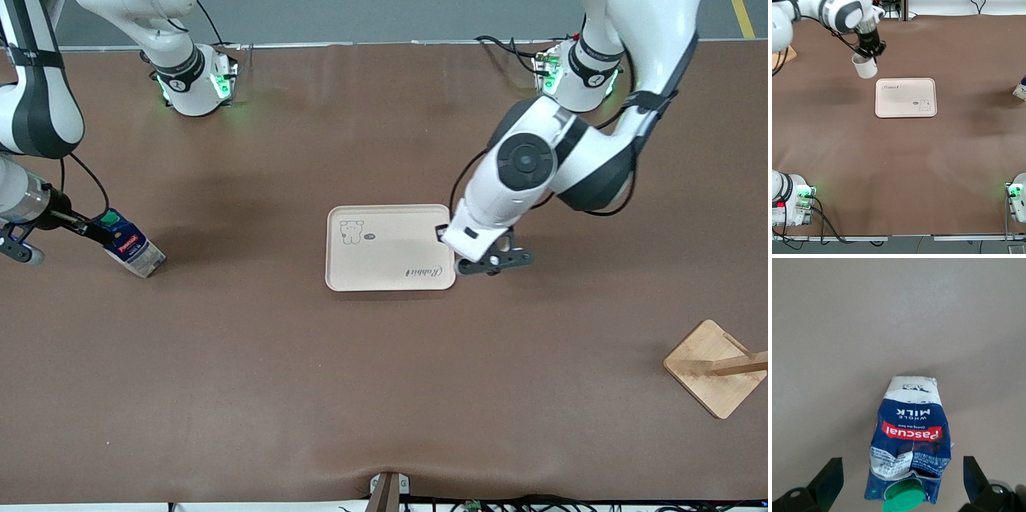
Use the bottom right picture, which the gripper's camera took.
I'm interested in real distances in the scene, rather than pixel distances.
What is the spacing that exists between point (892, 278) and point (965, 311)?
0.408ft

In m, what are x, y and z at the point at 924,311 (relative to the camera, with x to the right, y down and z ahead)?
(0.040, -0.116, 0.321)

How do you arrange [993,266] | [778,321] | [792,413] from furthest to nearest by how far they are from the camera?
1. [792,413]
2. [778,321]
3. [993,266]

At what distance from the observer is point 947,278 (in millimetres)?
309

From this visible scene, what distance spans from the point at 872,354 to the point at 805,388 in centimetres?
12.7

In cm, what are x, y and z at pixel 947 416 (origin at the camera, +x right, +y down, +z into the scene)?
(8.7, 5.7, 35.7)

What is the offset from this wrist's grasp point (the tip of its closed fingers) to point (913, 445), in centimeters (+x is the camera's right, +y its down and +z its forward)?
(0.9, -1.1, 0.2)

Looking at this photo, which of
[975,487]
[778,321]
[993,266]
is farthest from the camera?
[778,321]

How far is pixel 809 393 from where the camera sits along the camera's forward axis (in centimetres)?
35.5

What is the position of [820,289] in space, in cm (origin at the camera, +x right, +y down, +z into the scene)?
(-11.7, -14.5, 31.9)

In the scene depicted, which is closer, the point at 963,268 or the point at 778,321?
the point at 963,268

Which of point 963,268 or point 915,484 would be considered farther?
point 963,268

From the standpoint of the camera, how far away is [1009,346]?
12.90 inches

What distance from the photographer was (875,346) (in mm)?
335

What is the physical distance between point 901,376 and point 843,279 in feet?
0.56

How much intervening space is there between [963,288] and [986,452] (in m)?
0.29

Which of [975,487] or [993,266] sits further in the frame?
[993,266]

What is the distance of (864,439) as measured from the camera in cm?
37.1

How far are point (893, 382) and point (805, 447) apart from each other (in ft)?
0.68

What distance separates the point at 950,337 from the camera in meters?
0.33

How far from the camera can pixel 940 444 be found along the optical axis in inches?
6.51

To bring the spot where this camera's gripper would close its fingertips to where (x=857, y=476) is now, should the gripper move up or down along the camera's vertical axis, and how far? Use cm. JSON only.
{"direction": "down", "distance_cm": 11.0}

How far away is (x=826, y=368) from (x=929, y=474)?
253 mm

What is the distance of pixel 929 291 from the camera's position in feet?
1.03

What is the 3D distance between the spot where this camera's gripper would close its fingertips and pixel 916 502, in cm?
3.8

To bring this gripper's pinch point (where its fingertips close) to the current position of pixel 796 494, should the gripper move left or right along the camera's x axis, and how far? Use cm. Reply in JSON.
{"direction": "left", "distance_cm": 5.5}

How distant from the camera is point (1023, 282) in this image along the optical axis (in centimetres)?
30.6
